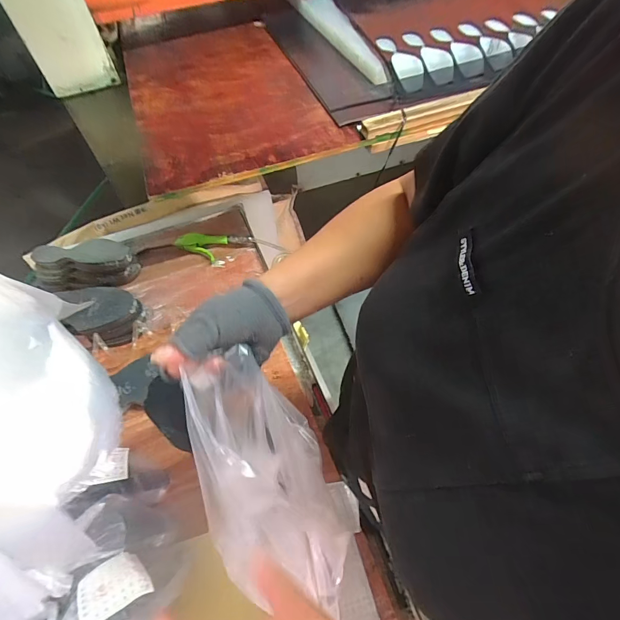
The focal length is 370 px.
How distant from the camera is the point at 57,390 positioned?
0.266 metres

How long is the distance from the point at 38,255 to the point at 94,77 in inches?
21.33

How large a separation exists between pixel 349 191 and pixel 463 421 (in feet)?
4.828

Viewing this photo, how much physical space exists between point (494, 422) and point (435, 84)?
2.890 ft

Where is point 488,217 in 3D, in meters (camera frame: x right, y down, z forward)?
(0.100, -0.052, 0.207)

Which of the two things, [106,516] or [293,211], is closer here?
[106,516]

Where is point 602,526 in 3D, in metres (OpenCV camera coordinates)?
(0.119, 0.088, 0.151)

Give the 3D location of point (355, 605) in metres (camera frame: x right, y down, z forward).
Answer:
(0.059, 0.385, 0.481)

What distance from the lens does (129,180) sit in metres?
1.248

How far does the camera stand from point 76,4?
0.845 meters

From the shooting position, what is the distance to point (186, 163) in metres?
0.709

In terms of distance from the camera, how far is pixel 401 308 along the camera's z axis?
0.252 metres

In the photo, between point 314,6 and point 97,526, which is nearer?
point 97,526

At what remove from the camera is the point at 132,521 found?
0.423 meters

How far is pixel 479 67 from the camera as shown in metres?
0.841

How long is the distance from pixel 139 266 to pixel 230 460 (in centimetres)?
68.1

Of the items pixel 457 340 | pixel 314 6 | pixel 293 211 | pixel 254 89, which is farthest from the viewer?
pixel 293 211

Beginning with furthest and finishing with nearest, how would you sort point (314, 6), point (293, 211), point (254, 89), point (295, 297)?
1. point (293, 211)
2. point (314, 6)
3. point (254, 89)
4. point (295, 297)

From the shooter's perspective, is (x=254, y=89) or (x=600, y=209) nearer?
(x=600, y=209)

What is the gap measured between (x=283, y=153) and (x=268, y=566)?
0.668 m

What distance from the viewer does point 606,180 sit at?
6.51 inches

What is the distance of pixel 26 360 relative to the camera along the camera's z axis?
0.249 meters

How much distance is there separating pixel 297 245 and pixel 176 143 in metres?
0.705
